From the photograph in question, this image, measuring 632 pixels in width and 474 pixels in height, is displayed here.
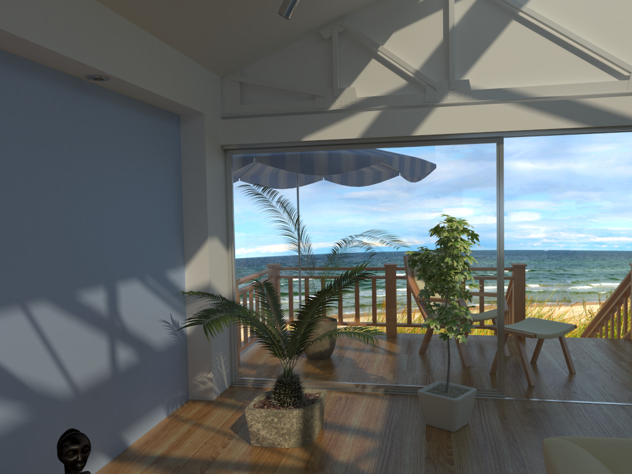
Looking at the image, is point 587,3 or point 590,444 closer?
point 590,444

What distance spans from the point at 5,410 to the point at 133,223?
1386 millimetres

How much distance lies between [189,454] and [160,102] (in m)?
2.26

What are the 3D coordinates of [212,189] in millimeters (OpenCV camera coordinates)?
(-806, -368, 4268)

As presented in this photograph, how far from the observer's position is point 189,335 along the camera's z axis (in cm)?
425

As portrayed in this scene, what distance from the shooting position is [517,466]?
3.06 m

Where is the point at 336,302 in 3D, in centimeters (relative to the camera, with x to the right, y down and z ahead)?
(16, 53, 443)

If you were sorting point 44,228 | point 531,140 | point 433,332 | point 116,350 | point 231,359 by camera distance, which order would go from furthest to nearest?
1. point 531,140
2. point 231,359
3. point 433,332
4. point 116,350
5. point 44,228

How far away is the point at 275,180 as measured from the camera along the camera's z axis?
14.7ft

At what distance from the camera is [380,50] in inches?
164

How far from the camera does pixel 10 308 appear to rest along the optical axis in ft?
8.14

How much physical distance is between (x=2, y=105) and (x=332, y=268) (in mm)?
2636

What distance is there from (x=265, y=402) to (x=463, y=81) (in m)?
2.69

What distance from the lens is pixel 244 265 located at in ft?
15.0

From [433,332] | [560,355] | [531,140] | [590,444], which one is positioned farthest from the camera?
[531,140]

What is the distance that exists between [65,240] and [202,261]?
142 cm

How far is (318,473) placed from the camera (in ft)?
9.94

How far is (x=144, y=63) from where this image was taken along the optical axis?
3.27 metres

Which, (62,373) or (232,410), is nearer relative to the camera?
(62,373)

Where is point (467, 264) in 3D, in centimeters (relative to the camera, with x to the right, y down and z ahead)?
(99, 18, 359)

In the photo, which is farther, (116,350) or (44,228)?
(116,350)

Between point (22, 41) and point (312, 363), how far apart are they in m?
3.11

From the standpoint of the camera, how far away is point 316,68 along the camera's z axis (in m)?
4.34
